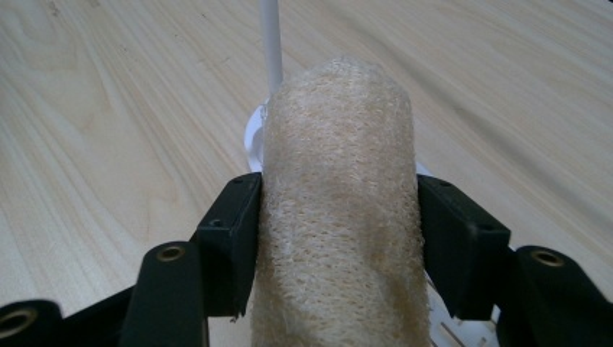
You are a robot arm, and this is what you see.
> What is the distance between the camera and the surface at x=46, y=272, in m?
It's 0.144 m away.
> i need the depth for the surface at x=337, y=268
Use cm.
The camera is 6.3 cm from the surface at x=337, y=268.
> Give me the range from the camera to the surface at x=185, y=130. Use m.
Its depth is about 0.182 m.
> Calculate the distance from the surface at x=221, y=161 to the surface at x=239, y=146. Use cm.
It comes to 1.3 cm.
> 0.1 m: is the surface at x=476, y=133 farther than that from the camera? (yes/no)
yes
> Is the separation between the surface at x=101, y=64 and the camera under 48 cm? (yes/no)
yes
